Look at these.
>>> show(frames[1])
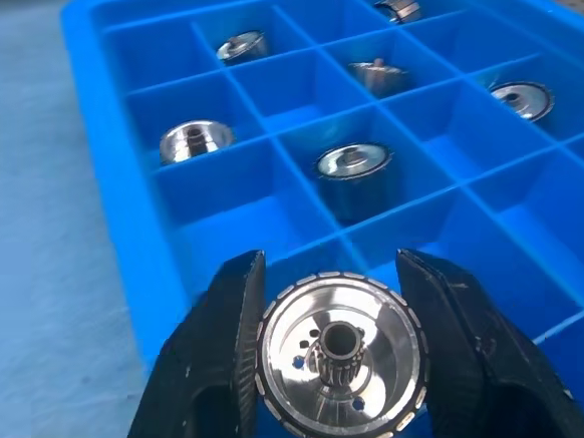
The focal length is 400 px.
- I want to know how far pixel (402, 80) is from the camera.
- 21.6 cm
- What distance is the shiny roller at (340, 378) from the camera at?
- 8.6 cm
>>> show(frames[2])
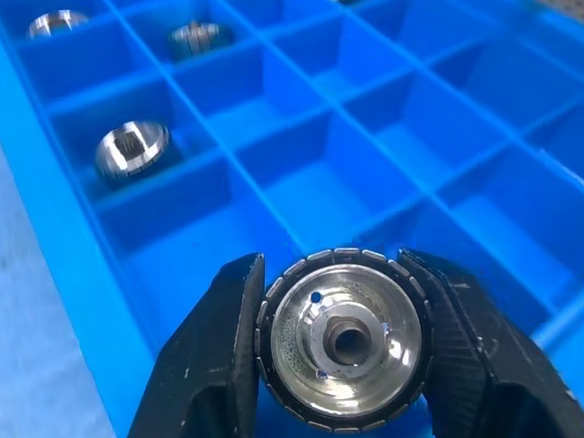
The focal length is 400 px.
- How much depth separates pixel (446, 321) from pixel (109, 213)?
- 6.6 cm
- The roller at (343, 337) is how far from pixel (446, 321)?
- 1.9 cm
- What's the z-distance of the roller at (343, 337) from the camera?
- 7.5 cm
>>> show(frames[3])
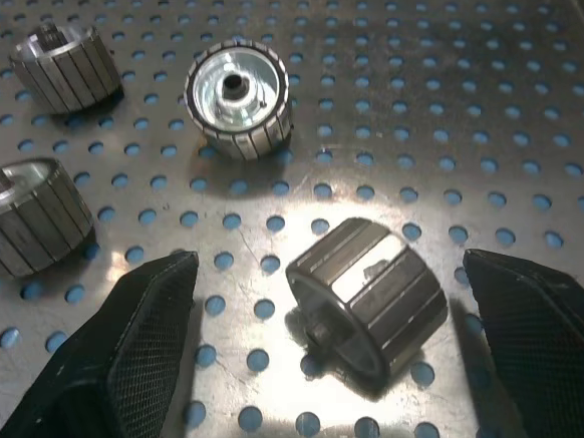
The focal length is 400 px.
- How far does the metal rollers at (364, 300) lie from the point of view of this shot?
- 8.3 cm
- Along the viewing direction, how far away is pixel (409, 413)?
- 9.7 cm
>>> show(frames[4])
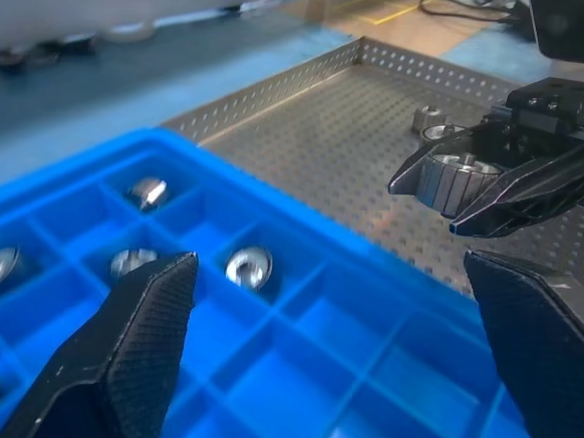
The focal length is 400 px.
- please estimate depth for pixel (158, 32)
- 64.4 cm
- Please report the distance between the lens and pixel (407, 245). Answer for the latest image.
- 31.4 cm
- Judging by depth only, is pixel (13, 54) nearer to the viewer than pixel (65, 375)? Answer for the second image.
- no
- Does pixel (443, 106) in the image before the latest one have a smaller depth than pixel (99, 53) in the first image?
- yes
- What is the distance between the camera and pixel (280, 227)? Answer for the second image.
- 13.2 cm
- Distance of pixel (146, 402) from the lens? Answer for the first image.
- 6.0 cm
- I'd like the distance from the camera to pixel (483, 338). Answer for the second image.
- 6.2 cm
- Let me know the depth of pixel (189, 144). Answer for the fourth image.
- 29.9 cm
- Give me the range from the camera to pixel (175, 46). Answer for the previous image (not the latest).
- 18.6 cm
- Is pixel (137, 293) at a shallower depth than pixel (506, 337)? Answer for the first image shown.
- no
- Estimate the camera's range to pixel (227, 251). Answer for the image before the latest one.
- 12.5 cm
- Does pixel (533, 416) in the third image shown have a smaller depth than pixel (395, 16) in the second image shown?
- yes
